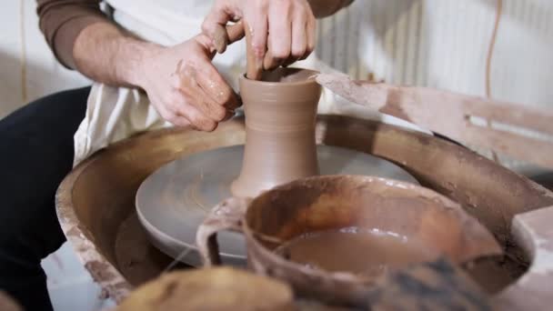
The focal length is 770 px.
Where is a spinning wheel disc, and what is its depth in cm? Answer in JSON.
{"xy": [212, 185], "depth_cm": 84.6}
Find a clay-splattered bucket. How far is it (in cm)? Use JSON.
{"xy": [341, 214], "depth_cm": 64.0}
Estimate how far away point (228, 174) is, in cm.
87.1
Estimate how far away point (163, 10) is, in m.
1.06
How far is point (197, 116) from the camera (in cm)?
86.6
